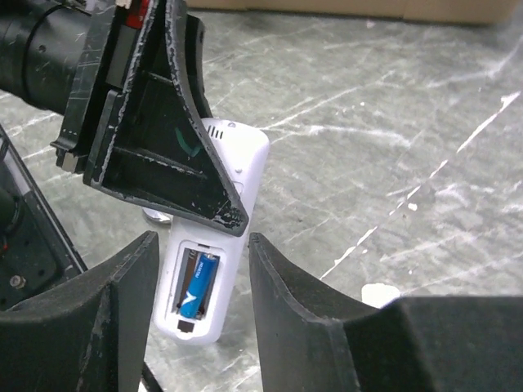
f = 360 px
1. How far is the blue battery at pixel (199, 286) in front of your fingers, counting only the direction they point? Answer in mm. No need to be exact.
10 millimeters
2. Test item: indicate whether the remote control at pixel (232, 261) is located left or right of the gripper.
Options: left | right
right
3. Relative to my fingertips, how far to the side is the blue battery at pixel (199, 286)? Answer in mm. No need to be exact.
Left 4 millimeters
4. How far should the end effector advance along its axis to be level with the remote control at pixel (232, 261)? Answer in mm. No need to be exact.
21 millimeters
